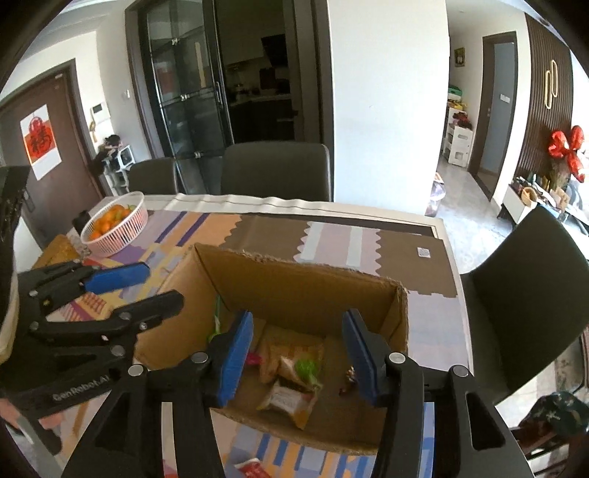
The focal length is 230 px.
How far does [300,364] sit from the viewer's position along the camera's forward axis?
0.839 feet

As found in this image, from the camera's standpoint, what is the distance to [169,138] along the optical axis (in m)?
1.487

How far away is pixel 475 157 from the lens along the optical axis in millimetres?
2216

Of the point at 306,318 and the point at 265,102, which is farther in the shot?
the point at 265,102

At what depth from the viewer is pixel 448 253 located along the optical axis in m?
0.399

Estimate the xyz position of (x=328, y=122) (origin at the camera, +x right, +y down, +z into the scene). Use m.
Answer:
(0.162, -0.687, 1.047)

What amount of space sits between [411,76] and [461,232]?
51.51 inches

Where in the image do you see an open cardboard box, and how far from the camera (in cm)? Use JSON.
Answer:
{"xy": [295, 291], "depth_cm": 23.5}

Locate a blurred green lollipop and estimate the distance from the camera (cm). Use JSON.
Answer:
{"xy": [307, 368], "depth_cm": 25.2}

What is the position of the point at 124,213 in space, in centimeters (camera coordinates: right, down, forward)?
(-50.0, -11.7, 51.0)

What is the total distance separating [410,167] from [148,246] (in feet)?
4.098

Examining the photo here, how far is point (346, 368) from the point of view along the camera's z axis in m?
0.256

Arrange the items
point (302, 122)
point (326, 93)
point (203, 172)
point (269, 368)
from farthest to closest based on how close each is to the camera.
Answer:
point (203, 172), point (302, 122), point (326, 93), point (269, 368)

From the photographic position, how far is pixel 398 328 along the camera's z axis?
0.170m

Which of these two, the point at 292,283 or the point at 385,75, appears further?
the point at 385,75

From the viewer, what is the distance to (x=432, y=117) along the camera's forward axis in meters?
0.844

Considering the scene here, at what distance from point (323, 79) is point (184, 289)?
1143 millimetres

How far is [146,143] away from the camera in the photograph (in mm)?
1455

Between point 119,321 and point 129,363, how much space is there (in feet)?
0.095
